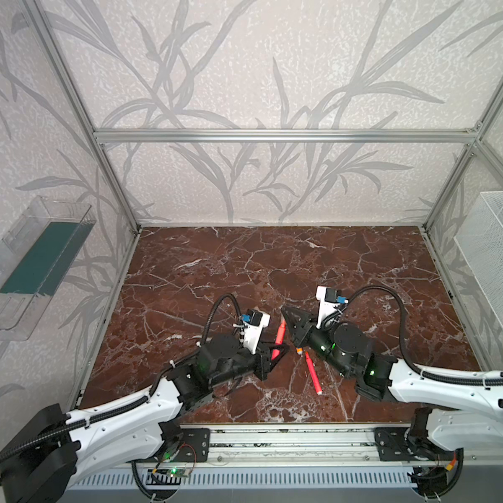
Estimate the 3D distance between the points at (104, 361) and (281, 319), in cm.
55.0
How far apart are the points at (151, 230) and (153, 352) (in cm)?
51.6
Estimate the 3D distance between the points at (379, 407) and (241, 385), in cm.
37.2
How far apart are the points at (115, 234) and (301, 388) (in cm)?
85.0
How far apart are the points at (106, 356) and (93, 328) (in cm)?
14.6
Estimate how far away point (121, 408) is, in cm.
49.7
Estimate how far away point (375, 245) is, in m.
1.18
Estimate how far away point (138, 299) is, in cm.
102.5
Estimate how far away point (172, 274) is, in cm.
108.9
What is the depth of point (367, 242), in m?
1.18
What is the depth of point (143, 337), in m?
0.94
